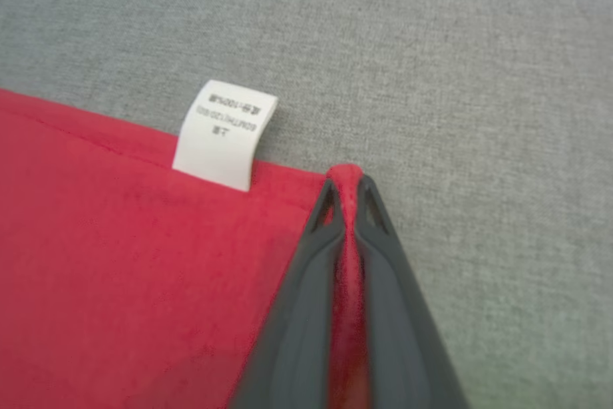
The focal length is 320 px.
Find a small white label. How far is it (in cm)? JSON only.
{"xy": [231, 111], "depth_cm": 9.5}
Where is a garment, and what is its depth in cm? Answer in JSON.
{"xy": [106, 260], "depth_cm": 8.9}
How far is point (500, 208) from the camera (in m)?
0.10
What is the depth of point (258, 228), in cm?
9.3
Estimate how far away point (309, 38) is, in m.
0.12
